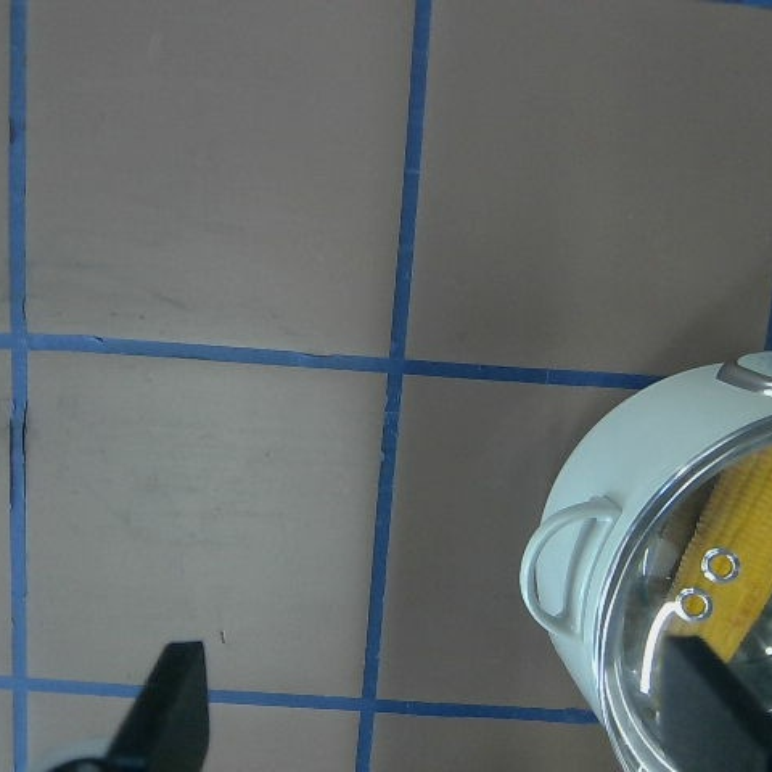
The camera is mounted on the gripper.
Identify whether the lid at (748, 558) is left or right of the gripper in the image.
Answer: Right
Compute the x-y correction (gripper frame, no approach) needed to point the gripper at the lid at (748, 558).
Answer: 19.3cm right, then 6.0cm down
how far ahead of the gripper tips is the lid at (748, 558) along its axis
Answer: Approx. 23.7cm
